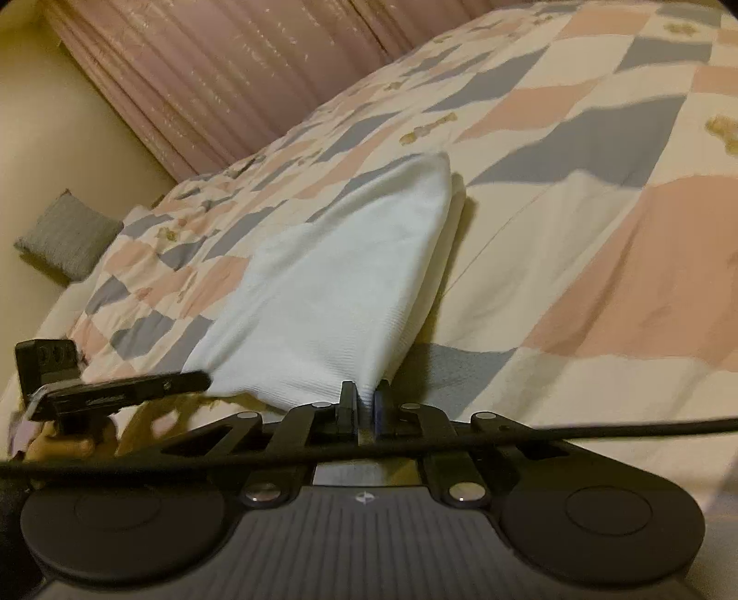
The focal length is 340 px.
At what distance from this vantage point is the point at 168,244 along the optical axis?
2.566 ft

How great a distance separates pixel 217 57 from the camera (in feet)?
4.51

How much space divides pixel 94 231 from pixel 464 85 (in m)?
1.51

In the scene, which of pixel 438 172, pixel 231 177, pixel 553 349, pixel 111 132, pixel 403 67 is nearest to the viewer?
pixel 553 349

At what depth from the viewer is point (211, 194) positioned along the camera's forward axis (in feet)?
3.34

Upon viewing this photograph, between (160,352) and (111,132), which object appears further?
(111,132)

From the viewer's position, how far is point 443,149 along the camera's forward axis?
1.110ft

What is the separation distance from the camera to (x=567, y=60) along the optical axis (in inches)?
11.82

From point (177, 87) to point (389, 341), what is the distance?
216.6 cm

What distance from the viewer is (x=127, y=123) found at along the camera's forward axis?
1.51m

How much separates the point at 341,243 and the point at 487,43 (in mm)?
837

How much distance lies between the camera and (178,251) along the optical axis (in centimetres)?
77.4

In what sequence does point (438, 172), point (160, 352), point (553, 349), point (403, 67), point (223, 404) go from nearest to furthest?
point (553, 349)
point (438, 172)
point (223, 404)
point (160, 352)
point (403, 67)

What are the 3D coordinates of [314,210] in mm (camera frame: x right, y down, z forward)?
(-70, -138, 444)

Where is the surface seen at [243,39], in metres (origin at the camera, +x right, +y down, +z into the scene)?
(-0.665, -1.467, 1.319)

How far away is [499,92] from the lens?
0.35 meters

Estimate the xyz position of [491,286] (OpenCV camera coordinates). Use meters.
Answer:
(0.066, -0.014, 0.174)

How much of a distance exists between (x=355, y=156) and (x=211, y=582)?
52.5 centimetres

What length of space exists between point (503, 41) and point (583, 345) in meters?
0.84

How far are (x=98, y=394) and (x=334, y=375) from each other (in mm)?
209

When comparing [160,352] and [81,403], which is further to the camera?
[160,352]

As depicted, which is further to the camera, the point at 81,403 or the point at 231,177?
the point at 231,177

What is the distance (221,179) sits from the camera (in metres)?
1.14
